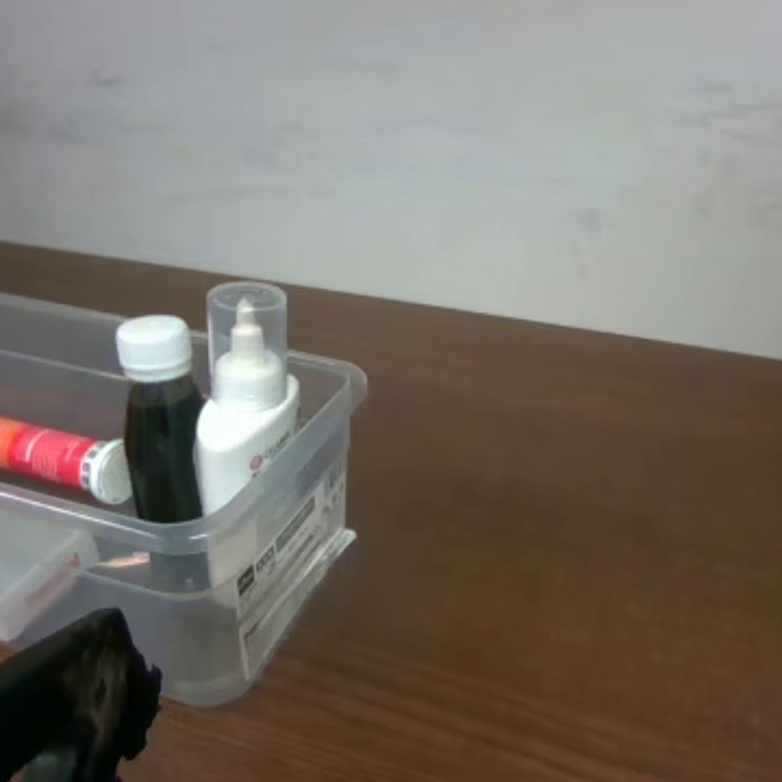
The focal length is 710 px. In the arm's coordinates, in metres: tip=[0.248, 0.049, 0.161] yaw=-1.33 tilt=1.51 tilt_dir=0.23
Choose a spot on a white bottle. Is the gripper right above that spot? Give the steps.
White bottle: at (246, 424)
Going straight down, the gripper lands: below the image
Gap right in the image ≈ -0.087 m
Gap up in the image ≈ 0.174 m
Image right, in the arm's axes = (cos(yaw), sin(yaw)) = (cos(-1.33), sin(-1.33)) = (0.238, -0.971)
Image up, in the arm's axes = (-sin(yaw), cos(yaw)) = (0.971, 0.238)
Move = gap right × image right + gap up × image up = -0.087 × (0.238, -0.971) + 0.174 × (0.971, 0.238) = (0.148, 0.126) m
New position = tip + move = (0.248, 0.049) + (0.148, 0.126) = (0.396, 0.175) m
Length of the move = √(0.148² + 0.126²) = 0.194 m
Lined up (within 0.02 m)? 0.194 ≥ 0.02, so no
